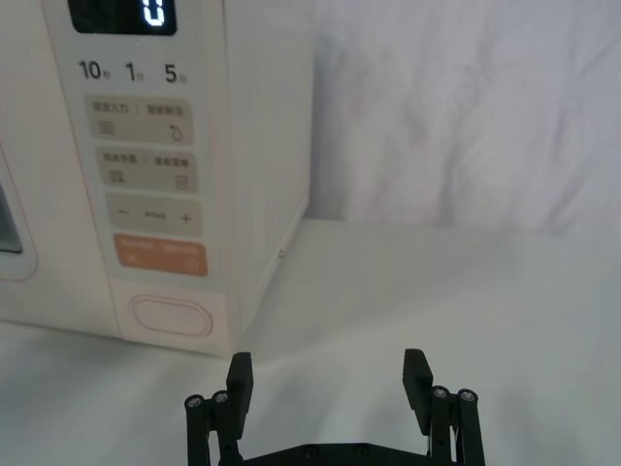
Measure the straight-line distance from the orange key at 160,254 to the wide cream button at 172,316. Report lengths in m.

Close to 0.047 m.

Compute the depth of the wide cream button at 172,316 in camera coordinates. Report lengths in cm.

It's 25.0 cm away.

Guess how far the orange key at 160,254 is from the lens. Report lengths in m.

The camera is 0.228 m from the orange key at 160,254.

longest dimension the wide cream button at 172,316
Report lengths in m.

It measures roughly 0.055 m.

